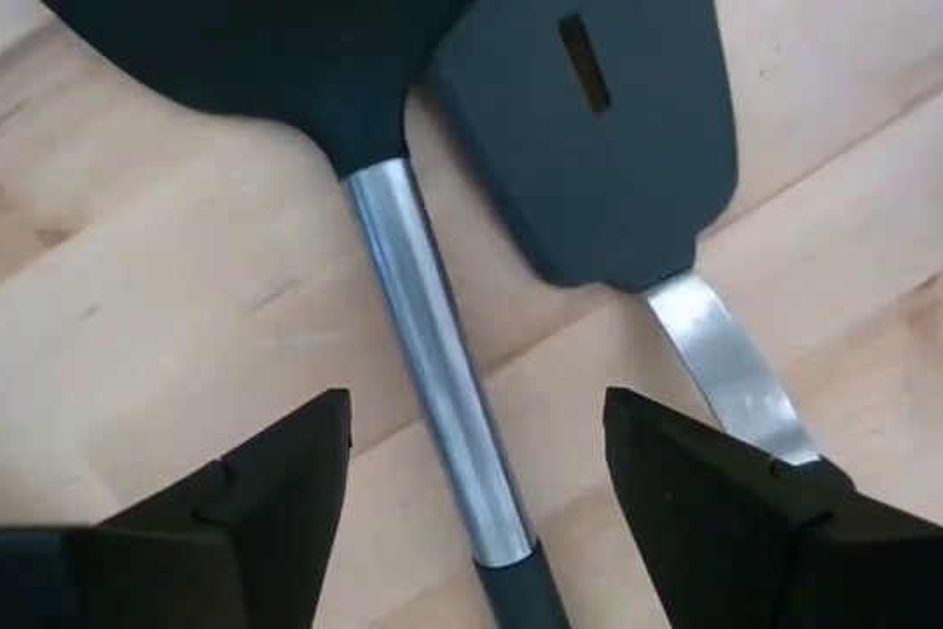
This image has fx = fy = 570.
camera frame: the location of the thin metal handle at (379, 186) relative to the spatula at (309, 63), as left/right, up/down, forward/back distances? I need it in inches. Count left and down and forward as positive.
[-0.7, 1.2, 0.1]
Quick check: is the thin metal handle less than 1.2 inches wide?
Yes
